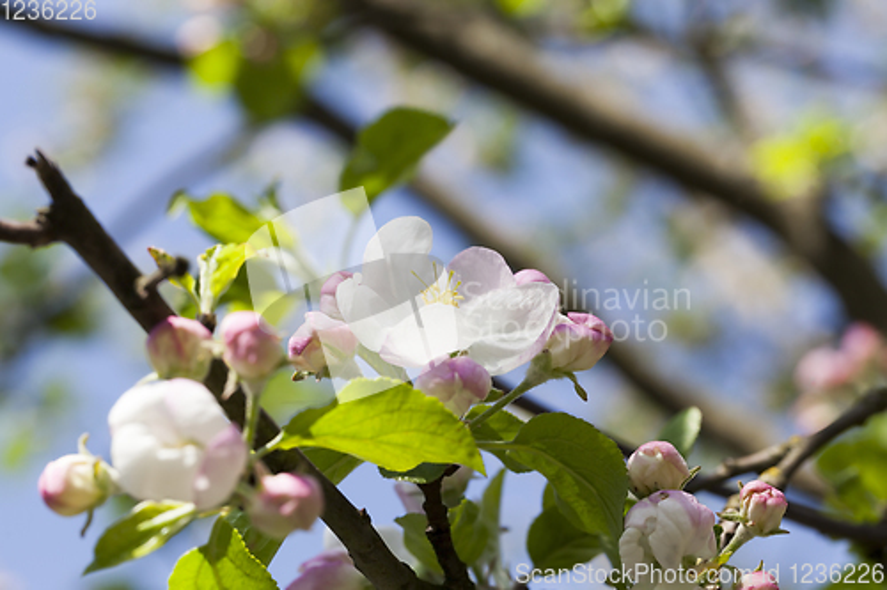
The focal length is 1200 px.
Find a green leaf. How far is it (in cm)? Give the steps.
Position in the image: (387, 431)
Edges: (288, 424), (472, 440)
Size in the image = sqrt((472 - 288)^2 + (440 - 424)^2) = 185 px
Physical size ≈ 3.4 cm
Depth = focal length * physical size / size in the image = 1200 * 3.4 / 185 = 22.1 cm
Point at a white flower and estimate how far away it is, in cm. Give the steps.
Position in the image: (444, 303)
Edges: (339, 284), (552, 326)
Size in the image = sqrt((552 - 339)^2 + (326 - 284)^2) = 217 px
Physical size ≈ 4.4 cm
Depth = focal length * physical size / size in the image = 1200 * 4.4 / 217 = 24.3 cm
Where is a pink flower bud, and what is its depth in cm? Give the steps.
Position in the image: (666, 532)
Edges: (620, 551), (714, 514)
Size in the image = sqrt((714 - 620)^2 + (551 - 514)^2) = 101 px
Physical size ≈ 2.0 cm
Depth = focal length * physical size / size in the image = 1200 * 2.0 / 101 = 23.8 cm
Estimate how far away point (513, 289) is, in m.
0.245
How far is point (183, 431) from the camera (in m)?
0.204
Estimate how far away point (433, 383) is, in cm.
23.1
